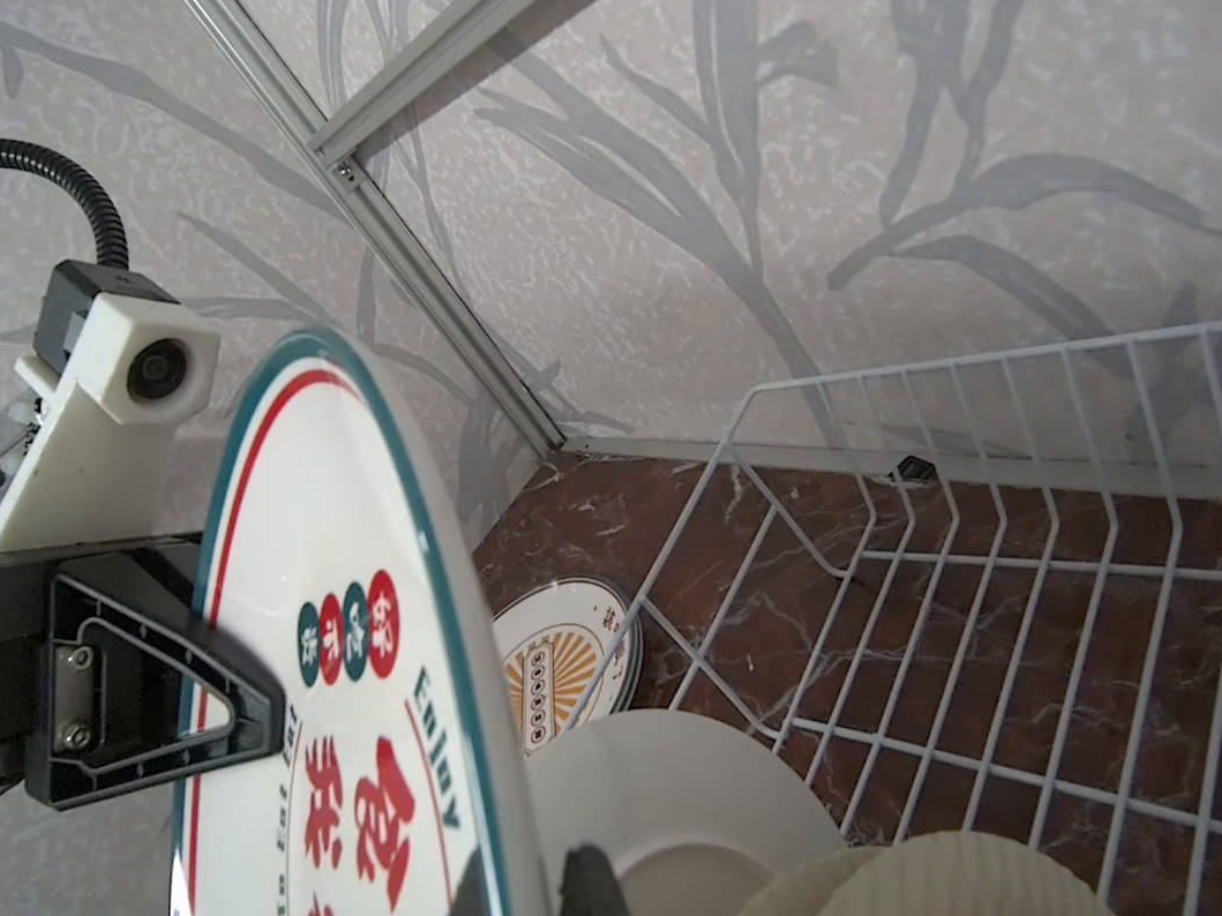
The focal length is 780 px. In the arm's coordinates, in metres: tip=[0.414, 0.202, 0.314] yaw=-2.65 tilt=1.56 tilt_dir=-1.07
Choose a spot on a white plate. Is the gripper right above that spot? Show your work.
White plate: pixel (329, 839)
Where the gripper would land: below the image
Offset right in the image ≈ -0.064 m
Offset up in the image ≈ 0.043 m
Image right, in the arm's axes = (cos(yaw), sin(yaw)) = (cos(-2.65), sin(-2.65)) = (-0.882, -0.472)
Image up, in the arm's axes = (-sin(yaw), cos(yaw)) = (0.472, -0.882)
Move = offset right × image right + offset up × image up = -0.064 × (-0.882, -0.472) + 0.043 × (0.472, -0.882) = (0.077, -0.008) m
New position = tip + move = (0.414, 0.202) + (0.077, -0.008) = (0.491, 0.194) m
Distance to move = √(0.077² + (-0.008)²) = 0.077 m
Lined up (within 0.02 m)? 0.077 ≥ 0.02, so no
